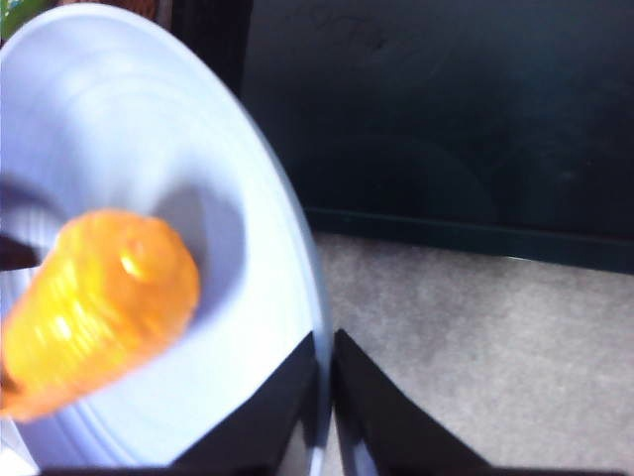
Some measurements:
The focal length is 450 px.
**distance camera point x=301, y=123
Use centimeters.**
I'd estimate 21.5 cm.

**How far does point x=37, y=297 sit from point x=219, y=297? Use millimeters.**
I get 54 mm.

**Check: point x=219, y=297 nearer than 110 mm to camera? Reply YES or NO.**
NO

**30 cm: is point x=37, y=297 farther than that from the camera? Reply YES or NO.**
NO

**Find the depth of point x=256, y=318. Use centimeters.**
The depth is 13.3 cm.

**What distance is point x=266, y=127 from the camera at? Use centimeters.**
The depth is 22.7 cm.

